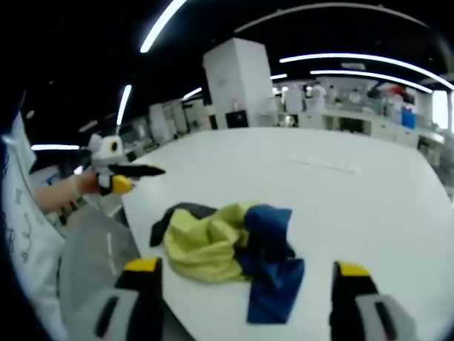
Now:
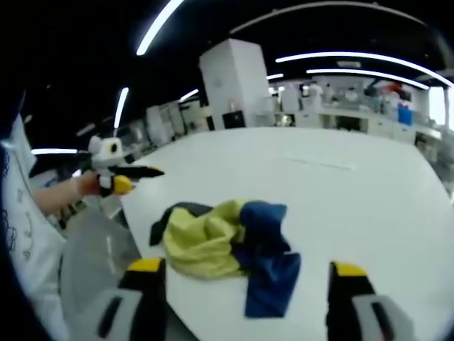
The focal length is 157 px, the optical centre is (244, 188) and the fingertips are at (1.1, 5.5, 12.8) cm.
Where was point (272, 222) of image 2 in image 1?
[277, 227]
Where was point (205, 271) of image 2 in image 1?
[207, 274]
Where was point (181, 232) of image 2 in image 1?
[182, 235]
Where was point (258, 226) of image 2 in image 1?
[262, 231]
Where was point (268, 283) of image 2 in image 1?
[271, 289]
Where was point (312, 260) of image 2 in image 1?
[316, 263]
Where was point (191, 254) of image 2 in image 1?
[193, 257]
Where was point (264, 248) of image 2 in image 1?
[268, 252]
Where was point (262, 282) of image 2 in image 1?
[265, 288]
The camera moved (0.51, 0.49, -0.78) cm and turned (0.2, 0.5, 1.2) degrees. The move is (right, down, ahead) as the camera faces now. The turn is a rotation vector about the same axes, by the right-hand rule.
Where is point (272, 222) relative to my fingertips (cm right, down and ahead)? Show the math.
In image 1: (277, 227)
Lens distortion: small
Without the rotation = (277, 227) rotated by (-0.2, -0.5, -1.2) degrees = (276, 227)
Disparity in y = 227 - 222 = 5 px, too small to triangulate
Depth ≈ 19.3 cm
Right of the camera ≈ 3.6 cm
Down from the camera ≈ 4.4 cm
Offset = (right, down, depth) - fingertips = (3.6, 4.4, 19.3) - (1.1, 5.5, 12.8) = (2.5, -1.1, 6.5) cm
Between the fingers? no
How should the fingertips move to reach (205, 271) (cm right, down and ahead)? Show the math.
In image 1: (207, 274)
Lens distortion: too large to triangulate
Depth ≈ 22.7 cm
Right of the camera ≈ -6.3 cm
Down from the camera ≈ 13.7 cm
Offset = (right, down, depth) - fingertips = (-6.3, 13.7, 22.7) - (1.1, 5.5, 12.8) = (-7.4, 8.2, 9.9) cm
Between the fingers? no
